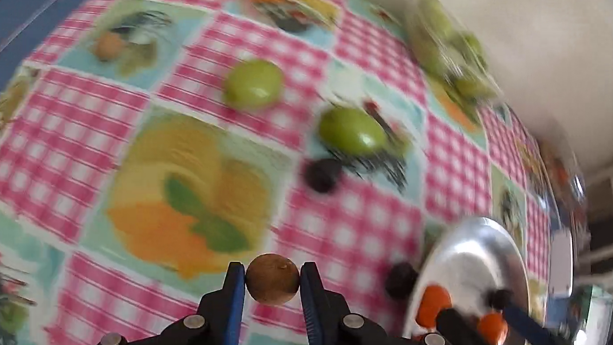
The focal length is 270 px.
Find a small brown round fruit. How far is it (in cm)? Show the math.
Pixel: (271, 275)
Endpoints: (272, 253), (272, 305)
Span in the image = 305 − 253 = 52 px
Physical span ≈ 2.4 cm
Distance = focal length × physical span ÷ span in the image = 270 × 2.4 ÷ 52 = 12.5 cm
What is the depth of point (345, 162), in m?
0.210
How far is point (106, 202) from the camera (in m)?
0.158
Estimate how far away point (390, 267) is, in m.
0.194
